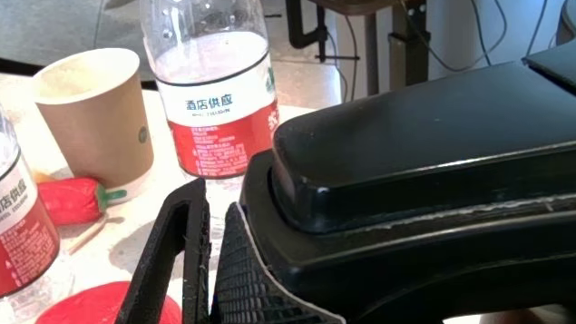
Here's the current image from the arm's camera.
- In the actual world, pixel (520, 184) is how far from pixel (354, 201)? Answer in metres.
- 0.022 metres
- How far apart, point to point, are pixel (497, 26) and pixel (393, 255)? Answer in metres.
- 1.719 metres
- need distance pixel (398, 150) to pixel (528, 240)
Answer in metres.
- 0.020 metres
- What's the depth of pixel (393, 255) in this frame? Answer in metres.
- 0.079 metres
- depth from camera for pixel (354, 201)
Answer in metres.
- 0.081 metres
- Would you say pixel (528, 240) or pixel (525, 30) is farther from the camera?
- pixel (525, 30)
